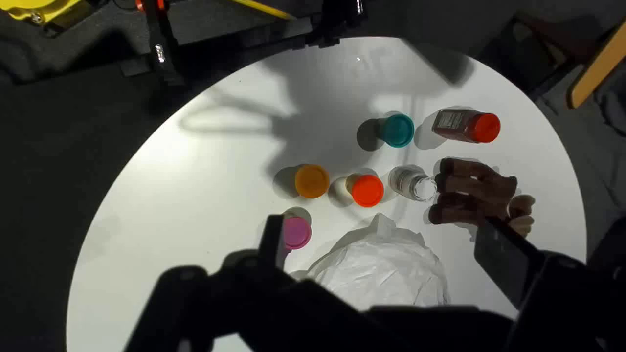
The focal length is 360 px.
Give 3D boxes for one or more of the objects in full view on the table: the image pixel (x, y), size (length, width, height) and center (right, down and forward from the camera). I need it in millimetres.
1. red capped spice bottle: [471, 125], [48, 42, 105], [235, -79, 568] mm
2. orange lidded container: [367, 191], [47, 43, 65], [76, 18, 570] mm
3. teal lidded container: [397, 130], [45, 44, 56], [126, -74, 567] mm
4. clear glass jar: [410, 182], [43, 36, 83], [158, 11, 579] mm

